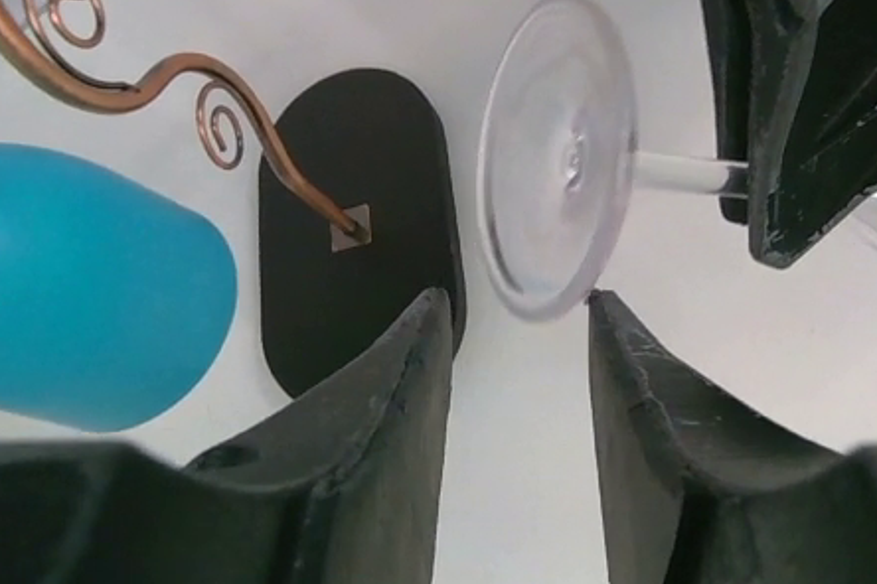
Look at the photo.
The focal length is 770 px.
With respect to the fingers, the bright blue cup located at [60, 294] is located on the left.
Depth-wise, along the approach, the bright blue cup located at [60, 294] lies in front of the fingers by 1.4 in.
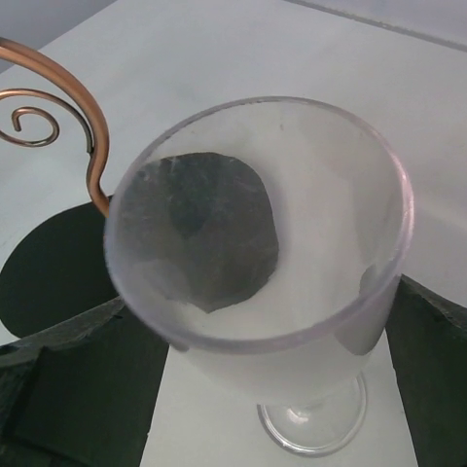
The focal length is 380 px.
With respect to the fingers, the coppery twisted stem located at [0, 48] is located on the left.
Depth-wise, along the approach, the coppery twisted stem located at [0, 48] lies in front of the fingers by 3.2 in.
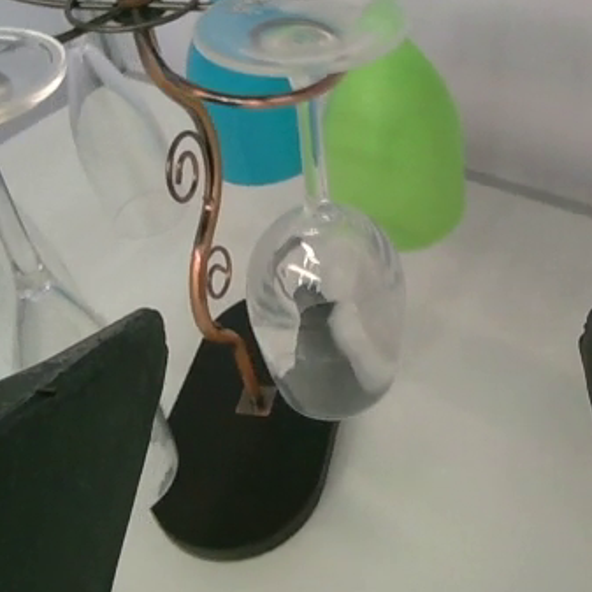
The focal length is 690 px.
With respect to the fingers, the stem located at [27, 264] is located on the left.
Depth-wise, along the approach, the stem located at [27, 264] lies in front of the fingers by 2.9 in.
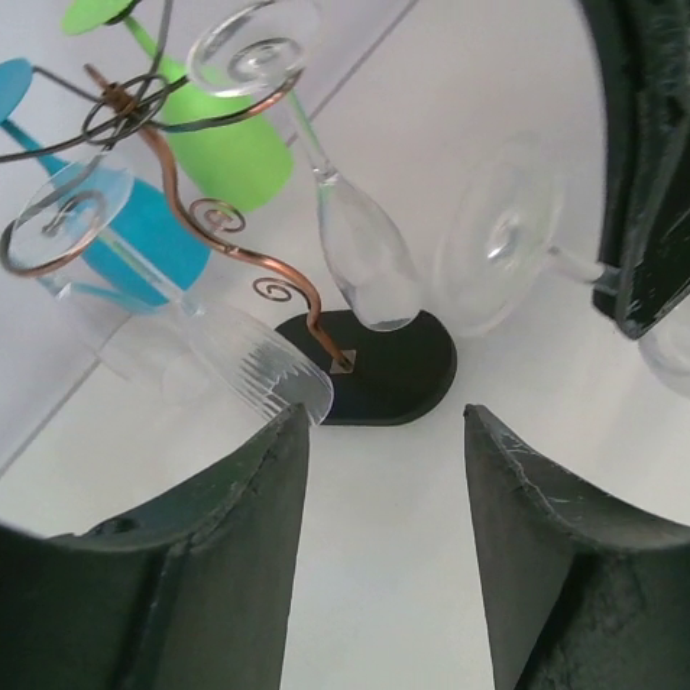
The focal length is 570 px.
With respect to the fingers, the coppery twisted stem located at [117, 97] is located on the left.
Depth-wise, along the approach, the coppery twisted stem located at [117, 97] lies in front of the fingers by 8.5 in.
